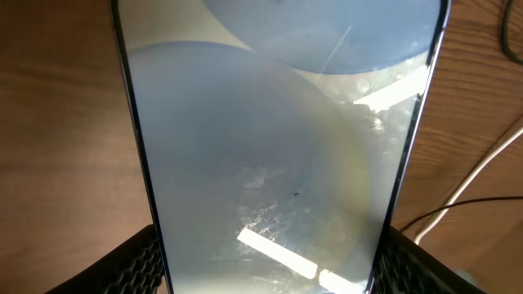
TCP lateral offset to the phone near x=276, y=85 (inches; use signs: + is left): -0.2
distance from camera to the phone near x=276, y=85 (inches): 2.5
